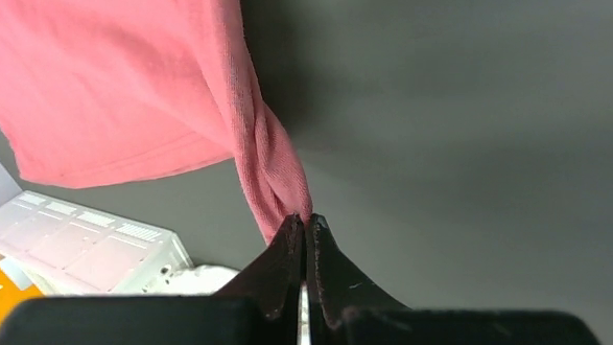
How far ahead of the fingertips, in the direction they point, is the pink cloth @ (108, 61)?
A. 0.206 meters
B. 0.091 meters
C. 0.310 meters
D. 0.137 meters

D

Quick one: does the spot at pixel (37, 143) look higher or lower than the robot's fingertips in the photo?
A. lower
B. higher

B

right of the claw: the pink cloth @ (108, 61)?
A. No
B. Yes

A

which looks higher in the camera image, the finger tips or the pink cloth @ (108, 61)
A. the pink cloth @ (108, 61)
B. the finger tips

A

